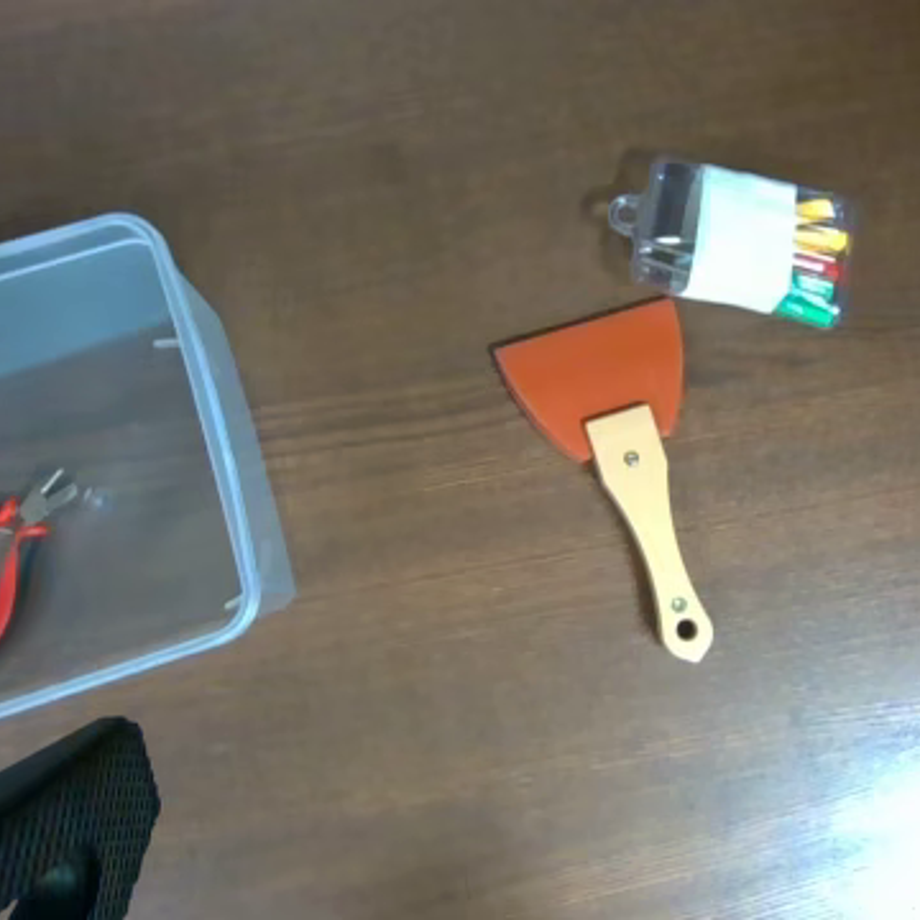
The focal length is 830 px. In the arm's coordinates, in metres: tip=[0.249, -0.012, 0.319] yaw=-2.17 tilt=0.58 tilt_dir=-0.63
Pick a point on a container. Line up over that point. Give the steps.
Container: pixel (26, 359)
Going straight down, the gripper lands at: (528, 622)
Error right in the picture ≈ -0.263 m
Error up in the picture ≈ 0.133 m
Picture right, in the arm's axes = (cos(yaw), sin(yaw)) = (cos(-2.17), sin(-2.17)) = (-0.564, -0.826)
Picture up, in the arm's axes = (-sin(yaw), cos(yaw)) = (0.826, -0.564)
Move = error right × picture right + error up × picture up = -0.263 × (-0.564, -0.826) + 0.133 × (0.826, -0.564) = (0.258, 0.142) m
Goal = tip + move = (0.249, -0.012) + (0.258, 0.142) = (0.507, 0.130) m
Distance to move = √(0.258² + 0.142²) = 0.294 m
Lined up before the move (within 0.02 m)? 0.294 ≥ 0.02, so no
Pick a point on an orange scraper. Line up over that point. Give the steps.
Orange scraper: pixel (594, 371)
Going straight down, the gripper lands at: (528, 622)
Error right in the picture ≈ 0.033 m
Error up in the picture ≈ 0.129 m
Picture right, in the arm's axes = (cos(yaw), sin(yaw)) = (cos(-2.17), sin(-2.17)) = (-0.564, -0.826)
Picture up, in the arm's axes = (-sin(yaw), cos(yaw)) = (0.826, -0.564)
Move = error right × picture right + error up × picture up = 0.033 × (-0.564, -0.826) + 0.129 × (0.826, -0.564) = (0.088, -0.100) m
Goal = tip + move = (0.249, -0.012) + (0.088, -0.100) = (0.337, -0.112) m
Distance to move = √(0.088² + (-0.100)²) = 0.133 m
Lined up before the move (within 0.02 m)? 0.133 ≥ 0.02, so no
